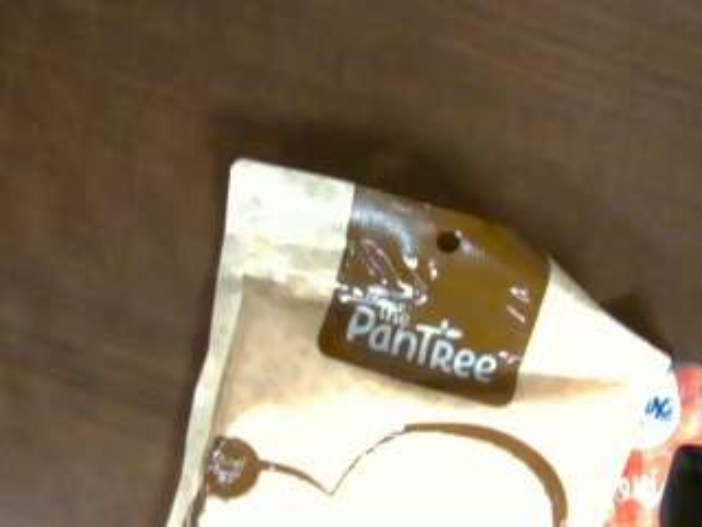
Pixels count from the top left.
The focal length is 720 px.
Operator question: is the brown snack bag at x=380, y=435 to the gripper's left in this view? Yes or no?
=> No
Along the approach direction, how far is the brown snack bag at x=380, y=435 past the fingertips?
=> The approach depth from the fingertips to the brown snack bag at x=380, y=435 is about 12.2 centimetres.
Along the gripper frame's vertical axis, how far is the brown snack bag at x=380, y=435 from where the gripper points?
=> The TCP, moving up or down in the tool frame to center on the brown snack bag at x=380, y=435, needs to go 9.8 centimetres down.
